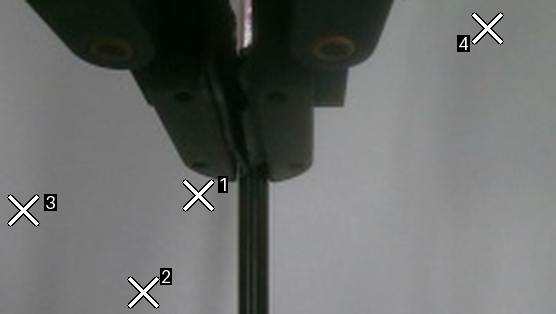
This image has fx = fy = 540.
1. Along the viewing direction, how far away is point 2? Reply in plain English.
The image puts point 2 at a depth of 200 mm.
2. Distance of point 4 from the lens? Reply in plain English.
By my estimate, point 4 is 173 mm from the camera.
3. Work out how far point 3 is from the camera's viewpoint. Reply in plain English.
The image puts point 3 at a depth of 200 mm.
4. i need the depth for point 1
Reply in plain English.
The range from the camera to point 1 is 192 mm.
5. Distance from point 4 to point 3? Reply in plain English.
The real-world distance between point 3 and point 4 is approximately 174 mm.
